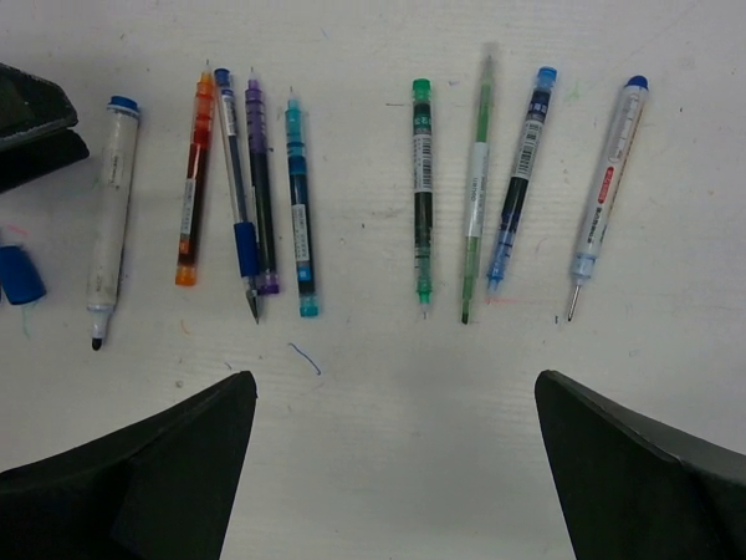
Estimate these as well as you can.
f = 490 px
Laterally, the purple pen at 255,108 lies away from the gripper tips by 0.075 meters left.
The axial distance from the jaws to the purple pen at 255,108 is 0.165 meters.
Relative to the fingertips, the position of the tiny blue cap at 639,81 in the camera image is higher.
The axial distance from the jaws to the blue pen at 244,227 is 0.117 meters.
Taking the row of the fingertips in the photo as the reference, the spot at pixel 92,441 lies below it.
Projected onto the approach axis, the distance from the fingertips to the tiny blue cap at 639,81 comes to 0.159 meters.
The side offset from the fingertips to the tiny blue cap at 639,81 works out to 0.121 meters right.
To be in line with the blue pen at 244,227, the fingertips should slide 0.081 meters left.
